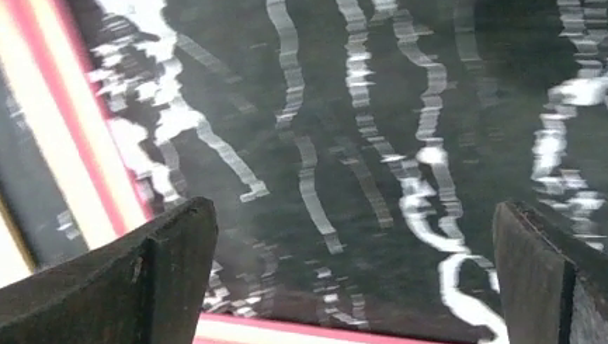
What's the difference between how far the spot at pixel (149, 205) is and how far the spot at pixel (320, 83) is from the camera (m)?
Roughly 0.081m farther from the camera.
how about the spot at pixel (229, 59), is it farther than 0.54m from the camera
no
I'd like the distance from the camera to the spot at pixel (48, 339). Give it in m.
Looks like 0.080m.
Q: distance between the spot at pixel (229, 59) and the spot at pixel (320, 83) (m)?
Looks like 0.038m.
